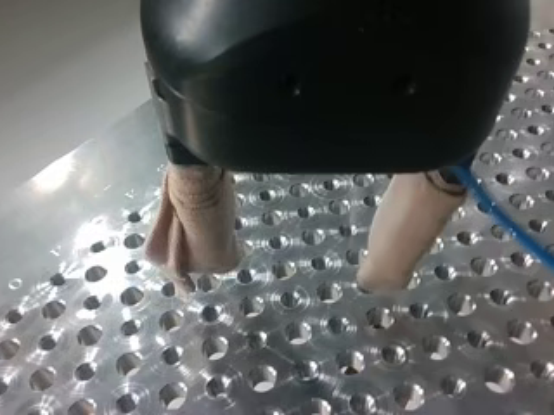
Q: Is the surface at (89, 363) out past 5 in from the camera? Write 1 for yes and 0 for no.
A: 1
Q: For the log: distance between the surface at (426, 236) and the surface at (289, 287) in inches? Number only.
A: 2.6
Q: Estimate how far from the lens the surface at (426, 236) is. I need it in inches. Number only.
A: 5.5
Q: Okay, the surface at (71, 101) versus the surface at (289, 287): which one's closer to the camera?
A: surface at (289, 287)
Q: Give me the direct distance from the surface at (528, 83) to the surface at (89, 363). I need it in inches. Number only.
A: 9.7
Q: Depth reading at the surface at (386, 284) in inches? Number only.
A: 6.1
